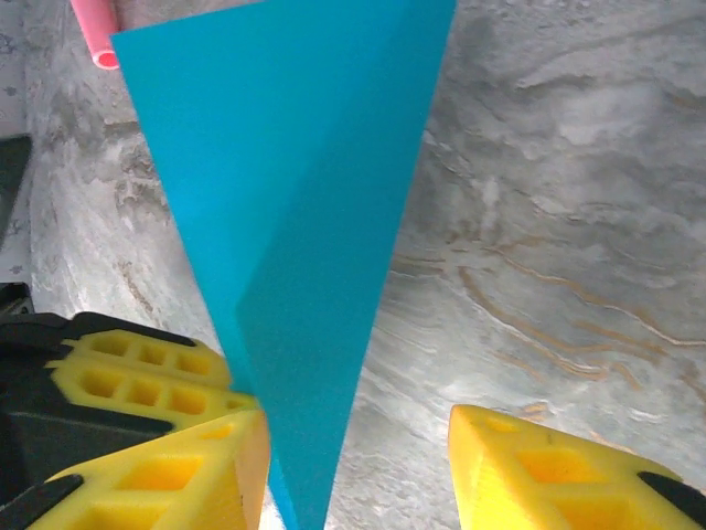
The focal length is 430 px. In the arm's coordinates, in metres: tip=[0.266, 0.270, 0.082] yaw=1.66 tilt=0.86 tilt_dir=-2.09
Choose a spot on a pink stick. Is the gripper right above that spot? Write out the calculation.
Pink stick: at (99, 24)
Where the gripper would land: (496, 372)
Error right in the picture ≈ -0.288 m
Error up in the picture ≈ 0.221 m
Picture right, in the arm's axes = (cos(yaw), sin(yaw)) = (cos(1.66), sin(1.66)) = (-0.089, 0.996)
Picture up, in the arm's axes = (-sin(yaw), cos(yaw)) = (-0.996, -0.089)
Move = error right * picture right + error up * picture up = -0.288 * (-0.089, 0.996) + 0.221 * (-0.996, -0.089) = (-0.194, -0.307) m
Target = tip + move = (0.266, 0.270) + (-0.194, -0.307) = (0.072, -0.037) m
Distance to move = sqrt((-0.194)^2 + (-0.307)^2) = 0.363 m
Lined up (within 0.02 m)? 0.363 >= 0.02, so no
